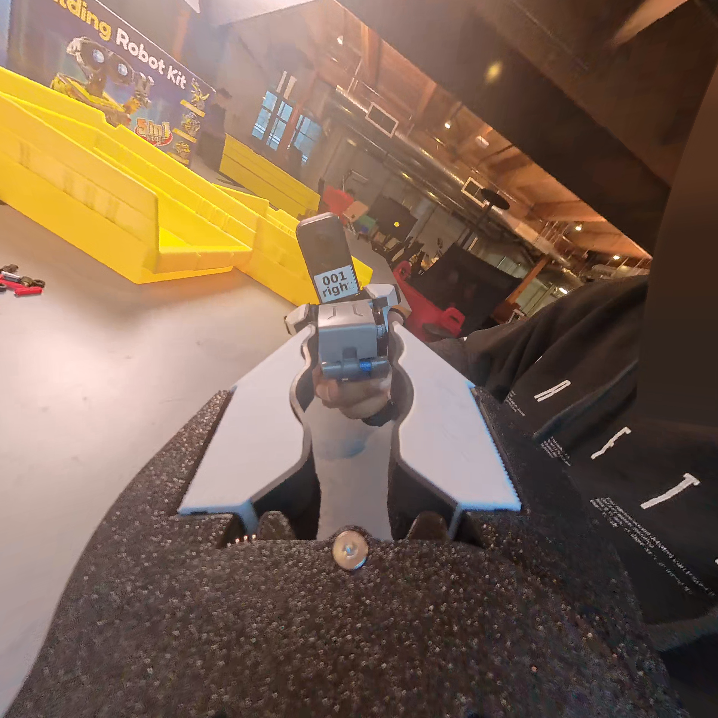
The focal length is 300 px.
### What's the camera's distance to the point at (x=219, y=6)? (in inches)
20.0 in

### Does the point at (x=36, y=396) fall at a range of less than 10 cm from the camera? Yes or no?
no

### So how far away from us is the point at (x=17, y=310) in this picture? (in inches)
8.8 in

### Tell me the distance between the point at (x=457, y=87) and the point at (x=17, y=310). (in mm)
4444 mm

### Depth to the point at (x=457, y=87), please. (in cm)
328.9 cm

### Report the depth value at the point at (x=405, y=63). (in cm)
410.1 cm

